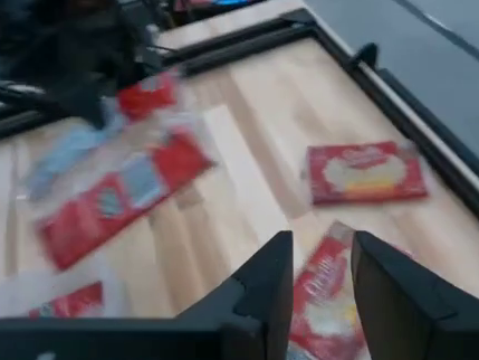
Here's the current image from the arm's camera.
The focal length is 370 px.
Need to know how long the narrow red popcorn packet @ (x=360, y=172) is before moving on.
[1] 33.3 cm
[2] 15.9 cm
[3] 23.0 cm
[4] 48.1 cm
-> [2]
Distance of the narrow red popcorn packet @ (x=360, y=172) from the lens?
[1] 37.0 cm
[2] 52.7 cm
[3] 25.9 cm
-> [2]
